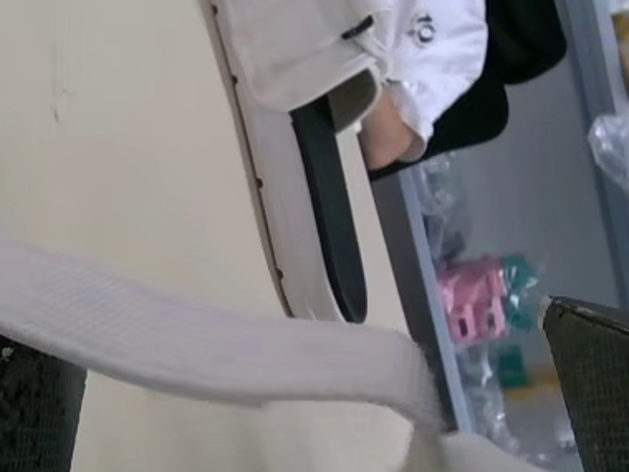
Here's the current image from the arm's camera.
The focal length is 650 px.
Please tell me the depth of the spot at (264, 252) as seen from the camera. Tell me briefly.
=> Around 290 mm.
Please tell me the depth of the spot at (302, 68) as seen from the camera. Tell me briefly.
=> Around 294 mm.
Please tell me the depth of the spot at (40, 139) as seen from the camera. Tell me briefly.
=> Around 152 mm.
Please tell me the depth of the spot at (222, 199) as seen from the camera. Tell me briefly.
=> Around 258 mm.
Please tell me the depth of the spot at (192, 428) as seen from the camera. Tell me briefly.
=> Around 188 mm.
Please tell me the depth of the spot at (96, 65) as seen from the camera. Tell me briefly.
=> Around 186 mm.
